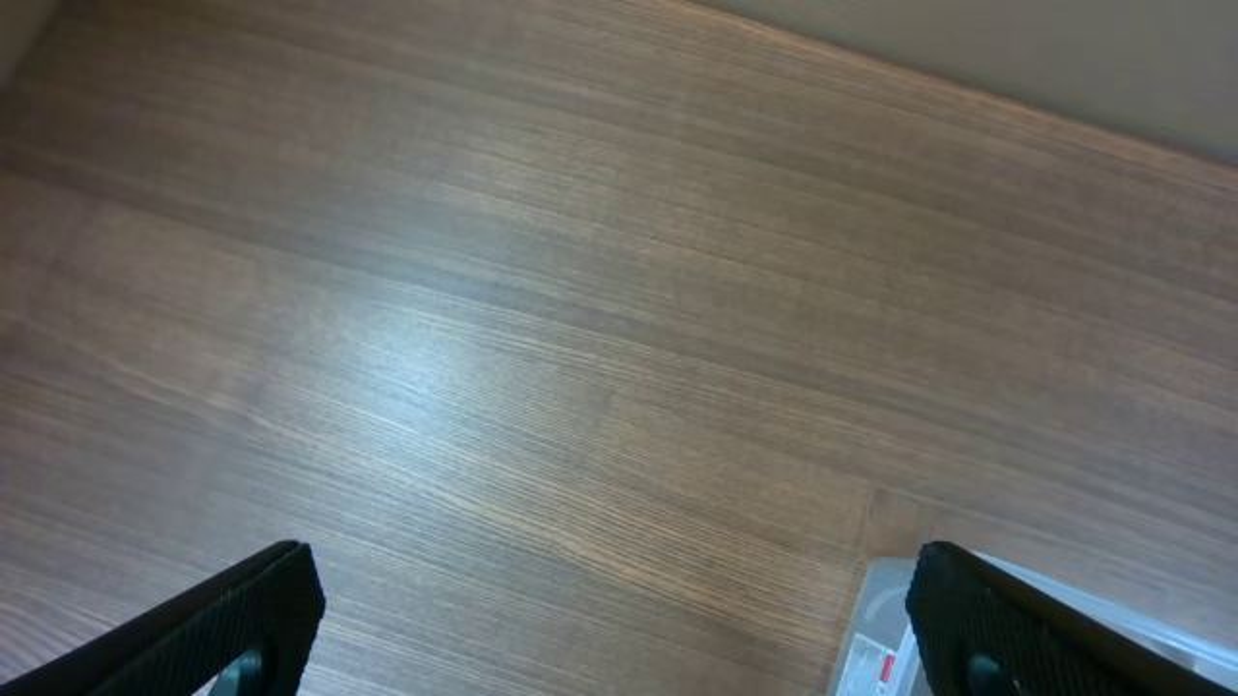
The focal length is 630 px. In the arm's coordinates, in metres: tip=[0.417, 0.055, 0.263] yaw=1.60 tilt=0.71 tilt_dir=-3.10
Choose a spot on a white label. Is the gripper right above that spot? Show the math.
White label: at (871, 658)
Spot straight below the gripper: (620, 526)
Error right in the picture ≈ 0.138 m
Error up in the picture ≈ -0.070 m
Picture right, in the arm's axes = (cos(yaw), sin(yaw)) = (cos(1.60), sin(1.60)) = (-0.029, 1.000)
Picture up, in the arm's axes = (-sin(yaw), cos(yaw)) = (-1.000, -0.029)
Move = error right · picture right + error up · picture up = 0.138 · (-0.029, 1.000) + (-0.070) · (-1.000, -0.029) = (0.066, 0.140) m
Goal = tip + move = (0.417, 0.055) + (0.066, 0.140) = (0.483, 0.195) m
Distance to move = √(0.066² + 0.140²) = 0.155 m
Lined up (within 0.02 m)? 0.155 ≥ 0.02, so no
